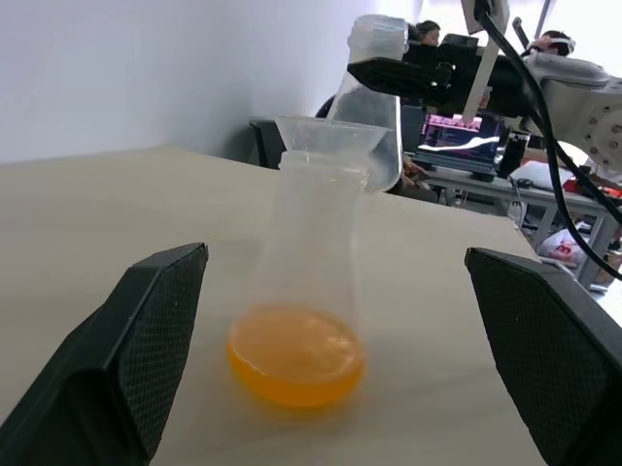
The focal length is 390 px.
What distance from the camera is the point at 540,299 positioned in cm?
6.9

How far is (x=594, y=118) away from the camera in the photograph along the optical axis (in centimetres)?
27.6

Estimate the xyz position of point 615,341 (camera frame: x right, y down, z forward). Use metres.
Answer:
(0.048, 0.017, 0.059)

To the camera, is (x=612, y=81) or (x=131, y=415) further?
(x=612, y=81)

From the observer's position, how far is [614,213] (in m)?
0.30

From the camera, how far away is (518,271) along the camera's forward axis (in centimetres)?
7.7

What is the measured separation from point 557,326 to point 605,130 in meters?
0.28

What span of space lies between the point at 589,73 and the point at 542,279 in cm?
29.9

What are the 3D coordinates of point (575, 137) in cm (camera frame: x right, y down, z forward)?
(20.1, -7.3, 28.7)

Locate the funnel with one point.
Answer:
(329, 139)

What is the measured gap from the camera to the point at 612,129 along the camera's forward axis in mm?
271

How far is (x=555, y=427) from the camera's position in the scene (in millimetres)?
65

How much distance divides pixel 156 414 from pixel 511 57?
299mm

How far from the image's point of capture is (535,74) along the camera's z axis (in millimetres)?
289

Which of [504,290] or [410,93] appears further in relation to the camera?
[410,93]

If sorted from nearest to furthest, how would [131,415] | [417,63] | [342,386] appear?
[131,415] < [342,386] < [417,63]

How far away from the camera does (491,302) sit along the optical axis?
3.45 inches

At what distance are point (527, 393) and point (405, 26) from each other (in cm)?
31.9
